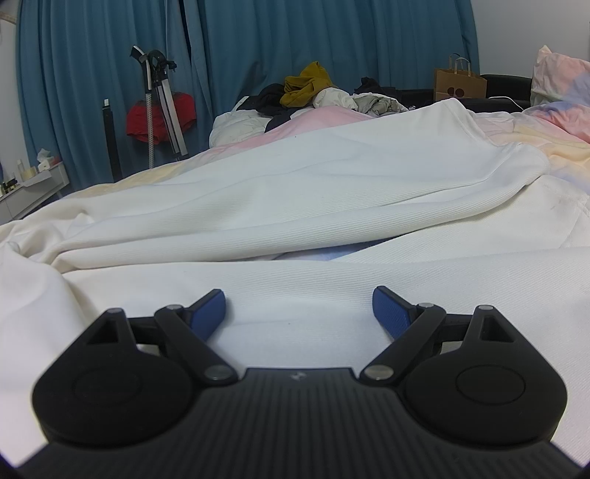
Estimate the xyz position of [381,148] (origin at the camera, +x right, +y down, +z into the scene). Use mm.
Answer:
(111, -111, 348)

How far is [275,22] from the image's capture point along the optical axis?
1184 millimetres

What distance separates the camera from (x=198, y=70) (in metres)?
1.257

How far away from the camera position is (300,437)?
40mm

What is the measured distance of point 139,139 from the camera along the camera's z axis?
4.253ft

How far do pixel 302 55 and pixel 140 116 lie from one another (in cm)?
94.5

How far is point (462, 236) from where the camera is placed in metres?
0.196

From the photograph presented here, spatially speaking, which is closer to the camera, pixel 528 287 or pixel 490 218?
pixel 528 287

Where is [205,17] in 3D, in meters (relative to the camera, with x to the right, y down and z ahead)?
(-0.520, -1.182, 1.115)

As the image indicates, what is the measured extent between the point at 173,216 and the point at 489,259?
256 mm

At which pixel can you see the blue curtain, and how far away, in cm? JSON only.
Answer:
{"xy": [257, 44], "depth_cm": 123.7}

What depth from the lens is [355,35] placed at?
4.103 feet

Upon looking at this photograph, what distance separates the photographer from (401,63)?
1.341 m

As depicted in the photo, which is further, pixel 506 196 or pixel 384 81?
pixel 384 81

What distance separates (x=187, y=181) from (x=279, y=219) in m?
0.177

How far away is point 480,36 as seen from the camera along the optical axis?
1.182m

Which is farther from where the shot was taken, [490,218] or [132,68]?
[132,68]

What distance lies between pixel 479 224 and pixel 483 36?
1920 millimetres
